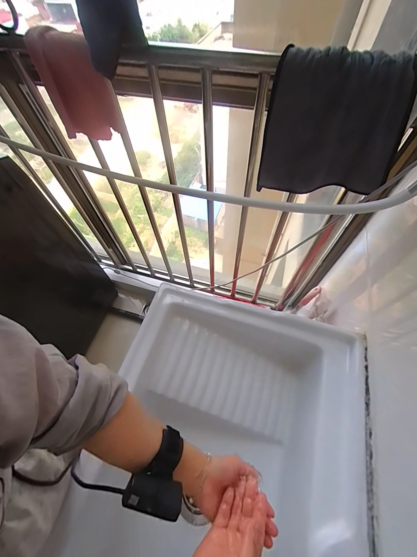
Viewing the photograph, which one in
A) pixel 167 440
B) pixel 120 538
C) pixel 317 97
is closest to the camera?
pixel 167 440

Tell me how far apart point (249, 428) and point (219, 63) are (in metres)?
0.787

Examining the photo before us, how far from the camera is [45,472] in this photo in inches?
14.61

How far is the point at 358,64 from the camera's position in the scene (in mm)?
344

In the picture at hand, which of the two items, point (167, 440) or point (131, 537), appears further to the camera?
point (131, 537)

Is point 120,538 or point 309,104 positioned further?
point 120,538

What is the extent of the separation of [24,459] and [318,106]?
0.725 meters

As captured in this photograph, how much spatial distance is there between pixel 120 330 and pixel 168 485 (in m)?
1.125

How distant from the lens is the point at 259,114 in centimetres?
47.3

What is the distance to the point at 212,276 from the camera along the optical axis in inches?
43.70

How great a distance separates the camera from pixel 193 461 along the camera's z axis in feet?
1.218

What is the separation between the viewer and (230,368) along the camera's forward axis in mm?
626

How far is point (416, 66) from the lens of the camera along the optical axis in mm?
330

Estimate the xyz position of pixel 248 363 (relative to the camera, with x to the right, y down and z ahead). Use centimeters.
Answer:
(10.5, 22.3, 63.5)

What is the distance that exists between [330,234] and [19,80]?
96.7cm

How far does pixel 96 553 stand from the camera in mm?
491

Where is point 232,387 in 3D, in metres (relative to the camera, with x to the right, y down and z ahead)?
(0.061, 0.277, 0.615)

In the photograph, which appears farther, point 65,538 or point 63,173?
point 63,173

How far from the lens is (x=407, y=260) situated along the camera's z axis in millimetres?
656

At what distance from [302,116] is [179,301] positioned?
48.8 centimetres

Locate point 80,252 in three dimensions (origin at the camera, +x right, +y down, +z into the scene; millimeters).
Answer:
(-711, -149, 1298)

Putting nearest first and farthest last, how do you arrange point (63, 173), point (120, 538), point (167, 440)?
point (167, 440) → point (120, 538) → point (63, 173)

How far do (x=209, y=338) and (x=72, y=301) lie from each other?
1139 millimetres
